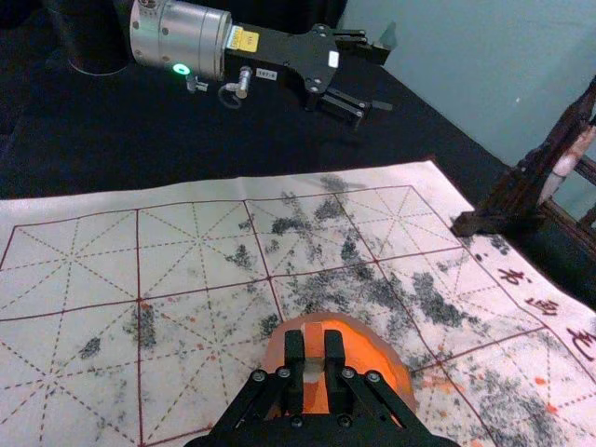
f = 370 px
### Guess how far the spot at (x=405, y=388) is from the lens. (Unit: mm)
Roughly 224 mm from the viewpoint.

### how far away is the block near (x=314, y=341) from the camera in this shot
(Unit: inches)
I'd say 5.9 in.

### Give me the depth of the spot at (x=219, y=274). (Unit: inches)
The spot at (x=219, y=274) sits about 11.6 in away.

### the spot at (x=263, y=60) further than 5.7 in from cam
Yes.

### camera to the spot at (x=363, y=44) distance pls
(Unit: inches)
Around 13.5 in.

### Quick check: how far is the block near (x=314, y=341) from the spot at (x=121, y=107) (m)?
Around 0.446 m.

